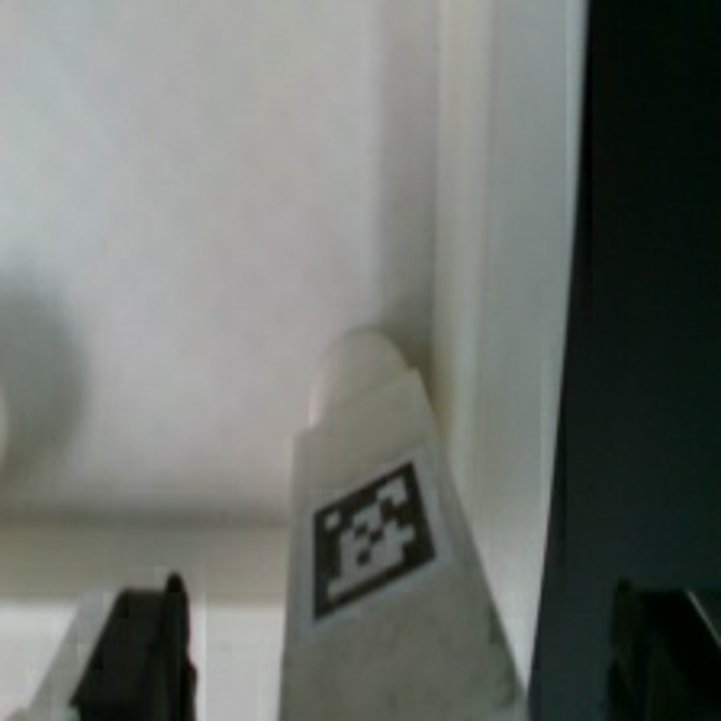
the camera and pixel x=278, y=465 less than 0.2 m apart? (yes/no)

yes

Pixel x=62, y=542 is how far from the camera, in metres?

about 0.148 m

depth from camera for pixel x=4, y=365
Measure in metres.

about 0.139 m

Give me the depth of pixel x=613, y=494. Measure in metres.

about 0.166 m

How far into the scene is pixel x=667, y=210, counting from the camera, in metres?

about 0.153 m

Can you estimate how far pixel x=4, y=365 is from pixel x=436, y=111, in metres?

about 0.125 m

distance from camera to pixel x=333, y=391, in metres?

about 0.143 m

